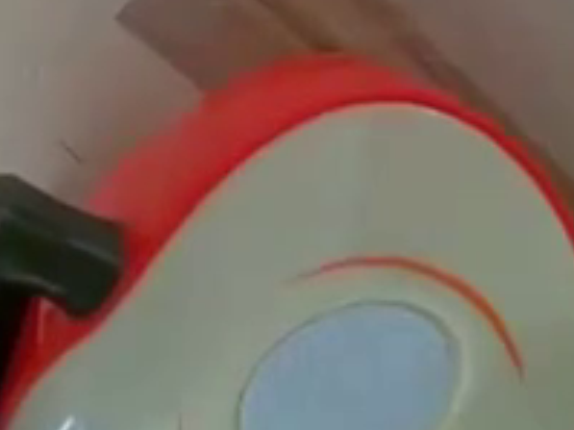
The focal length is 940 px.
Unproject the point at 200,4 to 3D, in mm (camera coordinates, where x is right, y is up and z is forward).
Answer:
(-9, 23, 99)

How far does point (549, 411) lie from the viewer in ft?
0.31

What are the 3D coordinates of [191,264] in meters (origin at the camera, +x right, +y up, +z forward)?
(-0.008, -0.004, 0.080)

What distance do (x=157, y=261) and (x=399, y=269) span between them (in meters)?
0.02

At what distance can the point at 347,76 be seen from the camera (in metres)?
0.09

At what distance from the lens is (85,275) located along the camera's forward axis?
0.260 ft

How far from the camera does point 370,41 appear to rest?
0.10 m

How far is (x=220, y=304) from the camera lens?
0.268ft

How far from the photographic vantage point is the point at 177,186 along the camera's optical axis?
8.1 centimetres

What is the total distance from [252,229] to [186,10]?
0.03 m

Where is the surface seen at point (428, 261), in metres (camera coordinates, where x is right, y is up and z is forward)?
(0.012, -0.004, 0.085)

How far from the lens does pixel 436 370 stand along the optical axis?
0.09 meters

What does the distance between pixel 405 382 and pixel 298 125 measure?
0.090ft

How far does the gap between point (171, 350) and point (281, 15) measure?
0.125ft

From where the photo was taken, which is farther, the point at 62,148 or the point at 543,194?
the point at 62,148

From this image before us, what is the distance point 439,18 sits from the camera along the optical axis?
10.0 centimetres

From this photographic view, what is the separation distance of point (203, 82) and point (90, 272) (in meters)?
0.03

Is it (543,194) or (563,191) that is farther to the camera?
(563,191)

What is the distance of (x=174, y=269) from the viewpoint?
8.0 centimetres
